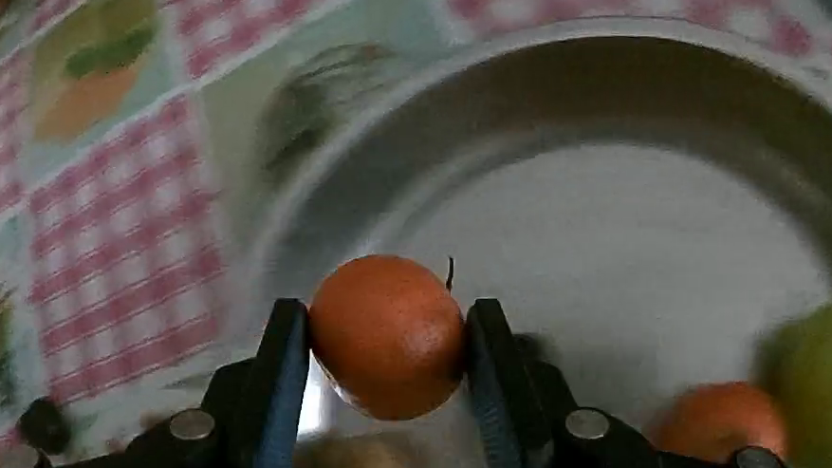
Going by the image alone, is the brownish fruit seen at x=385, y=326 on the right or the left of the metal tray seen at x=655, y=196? left
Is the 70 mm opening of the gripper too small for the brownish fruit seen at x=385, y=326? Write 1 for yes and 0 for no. 0
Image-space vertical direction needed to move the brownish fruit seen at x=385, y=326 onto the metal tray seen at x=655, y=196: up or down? up
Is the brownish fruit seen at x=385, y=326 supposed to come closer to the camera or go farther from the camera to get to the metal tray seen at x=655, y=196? farther
